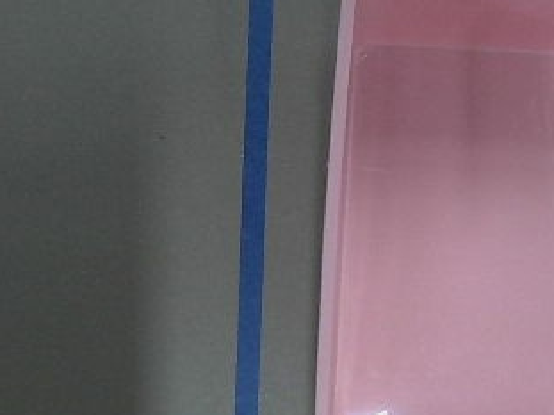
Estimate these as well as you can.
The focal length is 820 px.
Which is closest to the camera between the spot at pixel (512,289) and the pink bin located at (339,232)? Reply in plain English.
Closer: the pink bin located at (339,232)
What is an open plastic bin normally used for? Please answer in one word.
Storage
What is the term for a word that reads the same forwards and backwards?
Such a word is called a palindrome.
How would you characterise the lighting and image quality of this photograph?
Rather dim, soft and slightly grainy.
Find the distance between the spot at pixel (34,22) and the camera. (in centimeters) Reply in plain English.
Close to 35.1 centimeters.
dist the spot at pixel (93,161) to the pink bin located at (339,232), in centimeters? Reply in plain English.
13.9 centimeters
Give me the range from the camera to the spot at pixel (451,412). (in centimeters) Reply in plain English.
35.1 centimeters from the camera.
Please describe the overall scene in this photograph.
The photograph shows a plain grey surface with a strip of blue tape running from the top edge to the bottom edge. To the right of the tape is part of a pink, plastic-looking container, which extends out of the frame. No other objects are plainly visible.
